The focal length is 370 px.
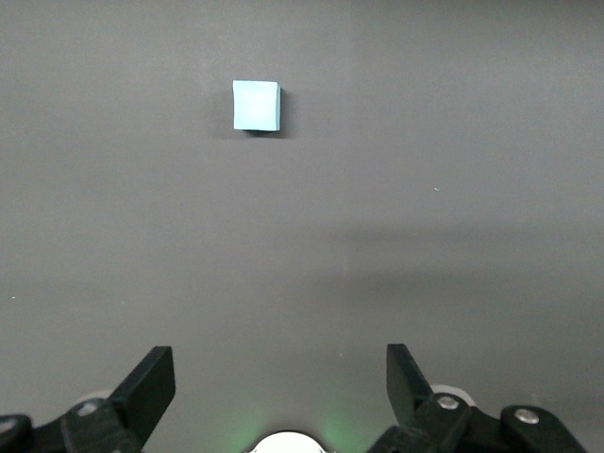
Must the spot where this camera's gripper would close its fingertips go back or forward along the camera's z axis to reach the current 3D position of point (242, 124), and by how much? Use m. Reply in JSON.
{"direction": "forward", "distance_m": 0.324}

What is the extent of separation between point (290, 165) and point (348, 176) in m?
0.092

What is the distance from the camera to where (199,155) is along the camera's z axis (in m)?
0.559

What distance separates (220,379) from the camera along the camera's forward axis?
2.176 ft

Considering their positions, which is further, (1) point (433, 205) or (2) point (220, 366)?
(2) point (220, 366)

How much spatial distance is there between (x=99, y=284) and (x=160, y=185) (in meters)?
0.209

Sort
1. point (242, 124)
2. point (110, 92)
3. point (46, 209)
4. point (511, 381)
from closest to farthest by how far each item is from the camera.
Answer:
point (242, 124) → point (110, 92) → point (46, 209) → point (511, 381)

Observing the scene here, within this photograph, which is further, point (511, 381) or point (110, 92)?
point (511, 381)

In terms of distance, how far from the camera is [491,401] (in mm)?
669

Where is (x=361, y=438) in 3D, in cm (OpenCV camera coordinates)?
(10.9, 39.7, 69.4)

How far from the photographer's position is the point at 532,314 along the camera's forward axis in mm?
623

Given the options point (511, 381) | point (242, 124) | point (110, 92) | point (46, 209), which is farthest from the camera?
point (511, 381)

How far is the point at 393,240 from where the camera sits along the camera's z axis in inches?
23.22

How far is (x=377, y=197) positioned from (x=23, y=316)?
641 millimetres

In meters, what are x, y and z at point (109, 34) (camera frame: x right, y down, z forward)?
(-0.279, -0.279, 0.516)

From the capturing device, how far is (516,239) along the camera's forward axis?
588mm

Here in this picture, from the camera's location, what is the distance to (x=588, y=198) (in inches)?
22.42

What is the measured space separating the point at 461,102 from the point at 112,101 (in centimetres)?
51.5

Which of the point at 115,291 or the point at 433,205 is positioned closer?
the point at 433,205

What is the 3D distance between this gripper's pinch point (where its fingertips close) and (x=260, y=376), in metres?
0.540

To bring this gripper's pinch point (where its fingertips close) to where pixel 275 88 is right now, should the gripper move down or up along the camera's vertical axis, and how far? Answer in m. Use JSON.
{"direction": "up", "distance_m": 0.248}

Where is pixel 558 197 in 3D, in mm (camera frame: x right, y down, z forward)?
(398, -52, 569)

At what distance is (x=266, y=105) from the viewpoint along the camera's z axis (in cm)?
48.2

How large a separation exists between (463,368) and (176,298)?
52.0cm

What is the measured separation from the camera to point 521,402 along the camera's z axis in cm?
66.9

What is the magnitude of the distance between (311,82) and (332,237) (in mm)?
236

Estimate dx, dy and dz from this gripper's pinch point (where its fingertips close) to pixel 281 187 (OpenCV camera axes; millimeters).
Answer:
(-26, -129, 406)
